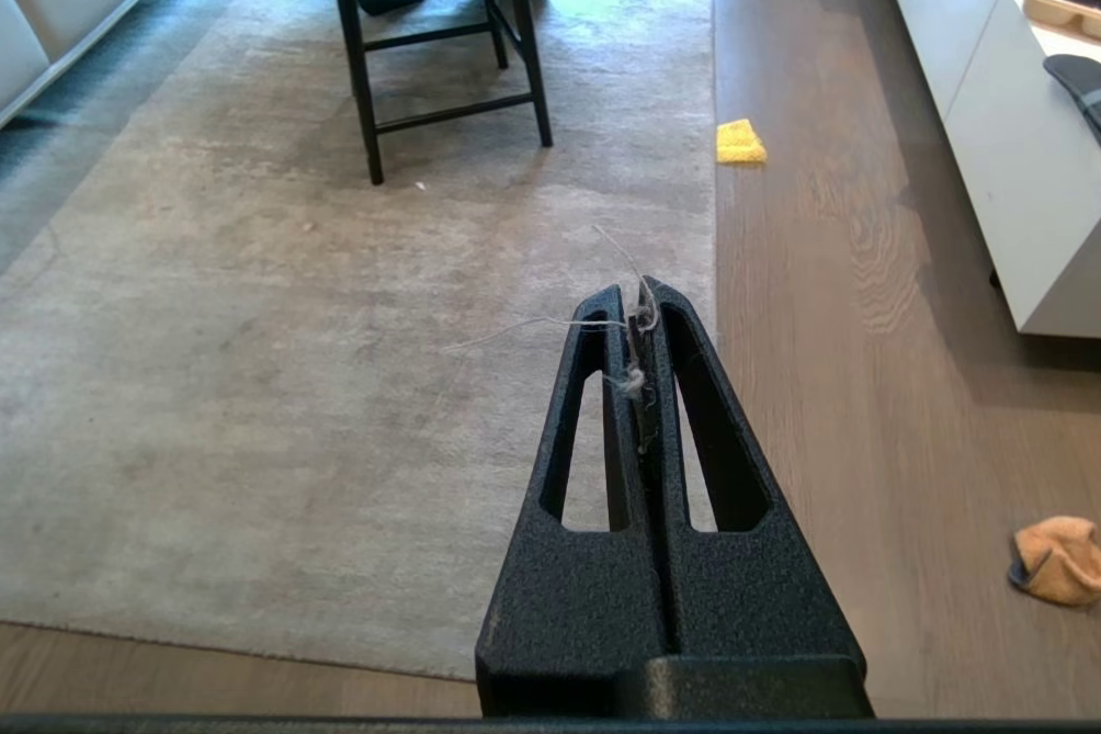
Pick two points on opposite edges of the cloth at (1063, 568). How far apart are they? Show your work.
Physical size ≈ 11.9 cm
Edge pixels: (1060, 603), (1069, 517)
Size in the image = √((1069 − 1060)² + (603 − 517)²) = 86 px
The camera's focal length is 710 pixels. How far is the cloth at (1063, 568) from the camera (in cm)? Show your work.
Depth = focal length × physical size / size in the image = 710 × 11.9 / 86 = 98.2 cm
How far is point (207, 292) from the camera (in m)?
1.40
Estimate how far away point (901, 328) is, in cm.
129.2
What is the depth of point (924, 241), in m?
1.43
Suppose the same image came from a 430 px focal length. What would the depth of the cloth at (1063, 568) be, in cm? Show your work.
Depth = focal length × physical size / size in the image = 430 × 11.9 / 86 = 59.5 cm
